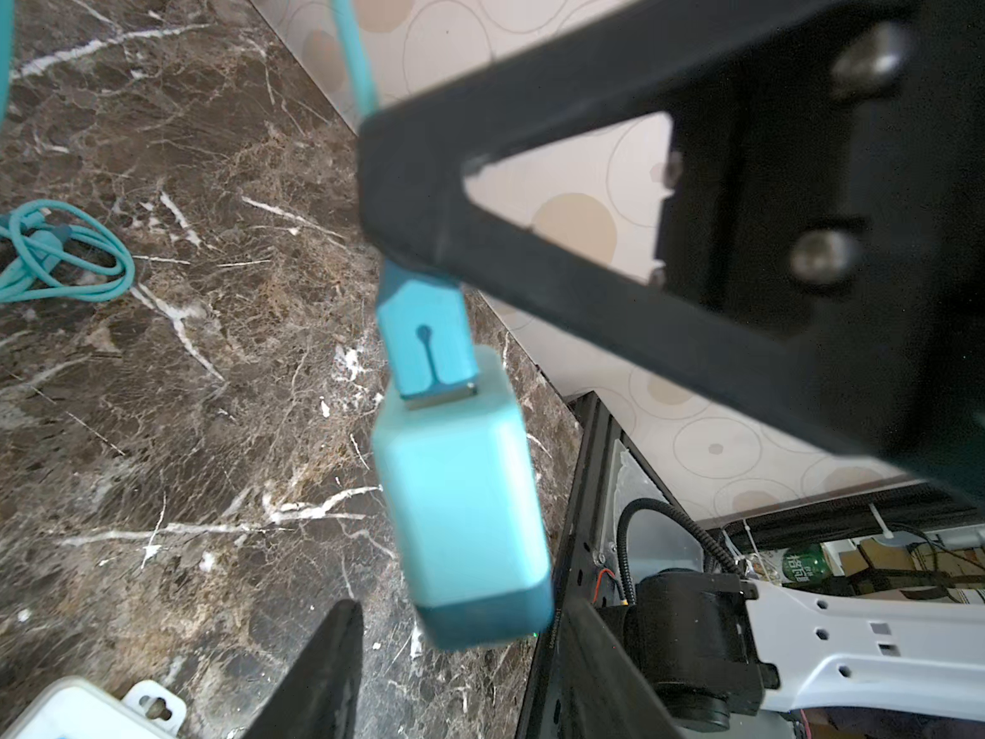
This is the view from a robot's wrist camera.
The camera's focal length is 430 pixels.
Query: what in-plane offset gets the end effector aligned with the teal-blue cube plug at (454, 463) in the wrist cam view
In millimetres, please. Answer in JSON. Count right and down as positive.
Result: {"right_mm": -1, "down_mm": -45}
